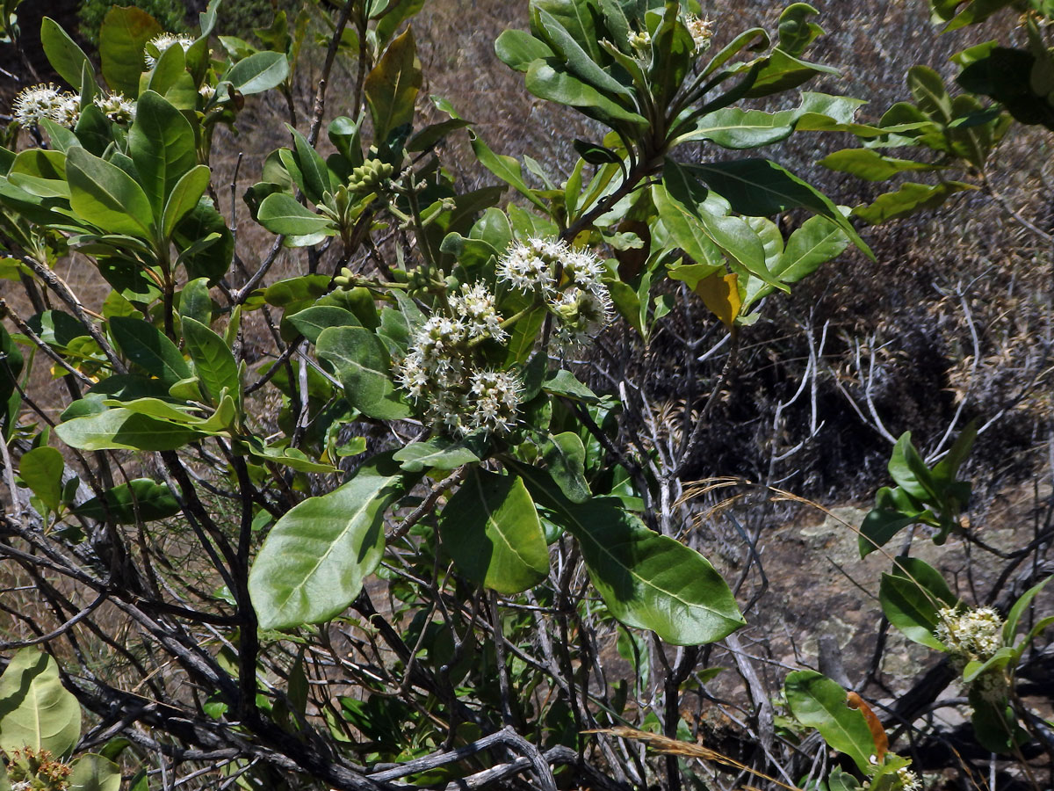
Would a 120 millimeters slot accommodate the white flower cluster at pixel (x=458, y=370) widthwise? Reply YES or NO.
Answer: YES
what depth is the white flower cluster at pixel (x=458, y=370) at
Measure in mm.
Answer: 512 millimeters
